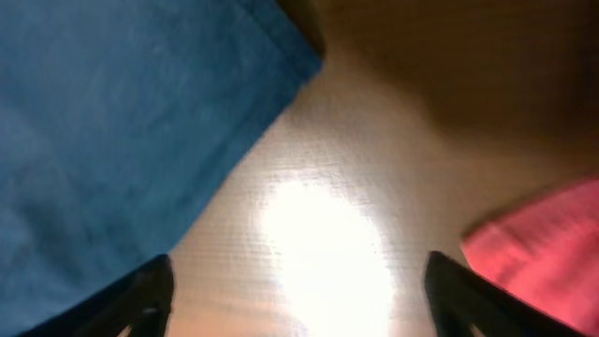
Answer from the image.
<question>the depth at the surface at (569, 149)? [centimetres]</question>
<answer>The surface at (569, 149) sits about 13 cm away.</answer>
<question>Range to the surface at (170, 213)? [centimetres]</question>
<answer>18 cm.</answer>
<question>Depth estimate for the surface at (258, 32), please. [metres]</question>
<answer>It's 0.14 m away.</answer>
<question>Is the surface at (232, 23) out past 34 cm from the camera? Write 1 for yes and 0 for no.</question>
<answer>0</answer>
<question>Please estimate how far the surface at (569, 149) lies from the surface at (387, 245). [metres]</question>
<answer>roughly 0.09 m</answer>
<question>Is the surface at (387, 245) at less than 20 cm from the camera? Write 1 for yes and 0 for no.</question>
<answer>1</answer>
